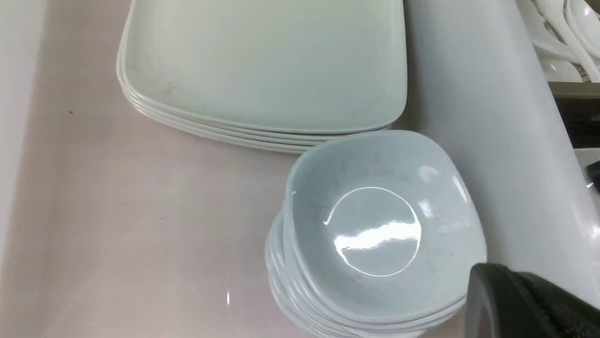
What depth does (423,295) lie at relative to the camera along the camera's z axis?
0.324 meters

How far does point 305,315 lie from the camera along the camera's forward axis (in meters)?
0.330

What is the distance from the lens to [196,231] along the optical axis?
407mm

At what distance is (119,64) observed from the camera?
1.323 feet

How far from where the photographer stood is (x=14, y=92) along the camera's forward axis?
41.9cm

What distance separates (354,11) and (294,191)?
0.224m

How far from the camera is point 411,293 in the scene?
32.6 cm

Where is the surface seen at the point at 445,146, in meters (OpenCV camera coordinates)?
(0.125, -0.019, 0.428)

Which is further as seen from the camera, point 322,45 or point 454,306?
point 322,45

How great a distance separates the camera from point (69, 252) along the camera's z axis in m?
0.386

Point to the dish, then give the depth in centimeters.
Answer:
(377, 232), 35.1 centimeters

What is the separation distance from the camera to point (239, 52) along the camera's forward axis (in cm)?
44.9

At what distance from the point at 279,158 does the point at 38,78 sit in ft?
0.717

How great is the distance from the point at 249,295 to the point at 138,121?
17.8 centimetres

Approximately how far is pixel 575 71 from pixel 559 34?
0.146ft

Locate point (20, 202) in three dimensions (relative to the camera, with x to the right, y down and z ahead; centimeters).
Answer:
(-21.4, 2.6, 39.7)

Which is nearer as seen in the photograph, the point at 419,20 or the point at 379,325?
the point at 379,325

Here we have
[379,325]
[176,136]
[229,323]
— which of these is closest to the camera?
[379,325]

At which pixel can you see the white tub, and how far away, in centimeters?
(478,76), 38.1 centimeters
